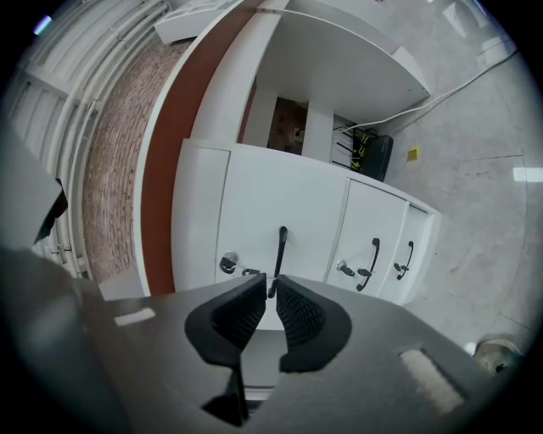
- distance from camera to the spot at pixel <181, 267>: 16.2 centimetres.
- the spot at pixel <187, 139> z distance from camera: 15.5 centimetres.
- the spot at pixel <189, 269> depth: 16.8 centimetres.
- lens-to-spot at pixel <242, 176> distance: 17.1 centimetres.
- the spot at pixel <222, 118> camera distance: 16.4 centimetres.
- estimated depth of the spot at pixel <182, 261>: 16.3 centimetres.
